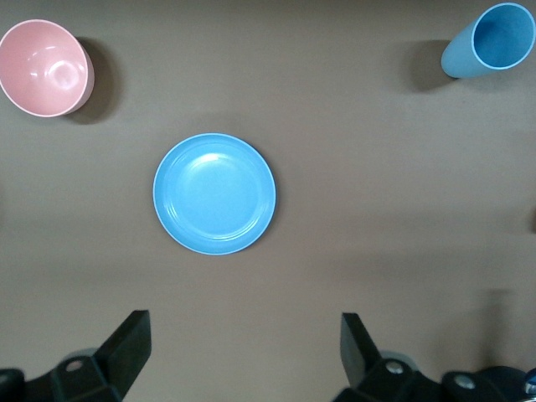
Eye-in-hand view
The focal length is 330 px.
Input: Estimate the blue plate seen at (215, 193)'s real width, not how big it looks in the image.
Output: About 200 millimetres.
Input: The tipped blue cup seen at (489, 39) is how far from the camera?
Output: About 467 millimetres.
